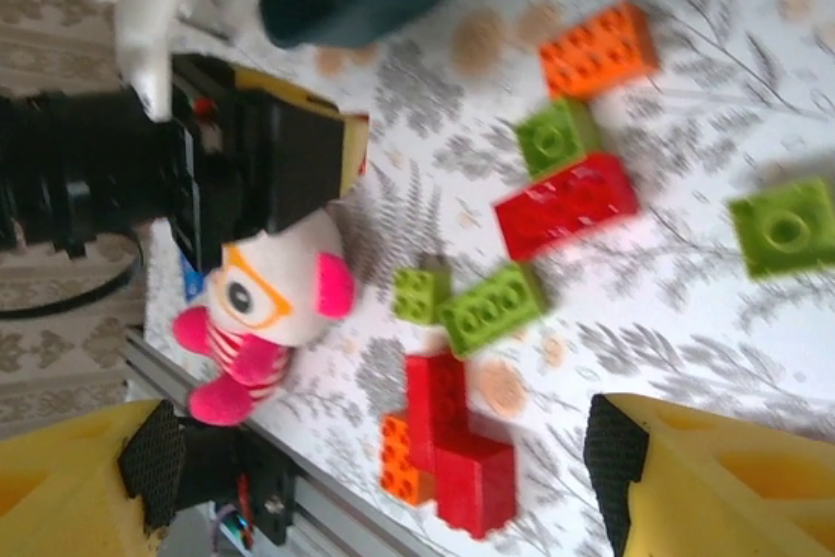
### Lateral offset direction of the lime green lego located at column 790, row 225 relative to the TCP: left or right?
right

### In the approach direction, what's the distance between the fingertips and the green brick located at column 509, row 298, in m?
0.193

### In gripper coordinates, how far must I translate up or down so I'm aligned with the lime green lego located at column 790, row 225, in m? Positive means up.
-0.026

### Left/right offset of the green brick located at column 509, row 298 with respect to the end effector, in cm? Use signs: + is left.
-7.1

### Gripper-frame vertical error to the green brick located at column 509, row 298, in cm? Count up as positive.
-11.0

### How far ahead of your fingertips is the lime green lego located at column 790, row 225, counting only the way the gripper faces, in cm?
11.5

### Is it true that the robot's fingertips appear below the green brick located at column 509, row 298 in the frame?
yes

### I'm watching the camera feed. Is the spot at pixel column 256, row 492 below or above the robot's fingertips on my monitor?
below

